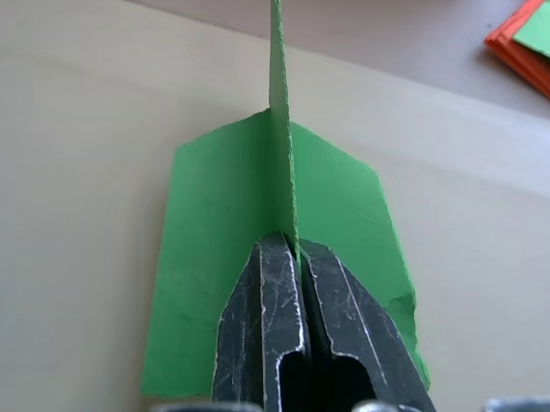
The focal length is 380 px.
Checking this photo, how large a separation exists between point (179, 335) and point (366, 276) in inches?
1.89

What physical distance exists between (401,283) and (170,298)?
0.060 meters

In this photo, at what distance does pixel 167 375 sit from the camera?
82 millimetres

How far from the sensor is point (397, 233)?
0.383 ft

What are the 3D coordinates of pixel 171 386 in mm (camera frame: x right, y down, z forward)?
(-22, 39, 81)

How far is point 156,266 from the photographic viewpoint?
0.102 m

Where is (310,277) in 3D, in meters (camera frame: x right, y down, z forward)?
(0.007, 0.014, 0.075)

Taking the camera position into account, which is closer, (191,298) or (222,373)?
(222,373)

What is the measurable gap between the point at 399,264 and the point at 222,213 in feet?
0.168

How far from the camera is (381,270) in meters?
0.102

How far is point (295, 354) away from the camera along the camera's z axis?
0.191 ft

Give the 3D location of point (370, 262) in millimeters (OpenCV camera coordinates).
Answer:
(26, 15, 102)

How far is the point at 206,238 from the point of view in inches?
3.84

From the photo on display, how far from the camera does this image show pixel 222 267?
9.0cm

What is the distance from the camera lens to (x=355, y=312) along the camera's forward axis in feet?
0.217

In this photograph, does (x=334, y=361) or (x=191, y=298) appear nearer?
(x=334, y=361)

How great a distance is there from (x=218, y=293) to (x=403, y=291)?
1.92 inches

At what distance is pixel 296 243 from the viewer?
0.281 feet

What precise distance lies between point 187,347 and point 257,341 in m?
0.029

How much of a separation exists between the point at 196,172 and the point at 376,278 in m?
0.059
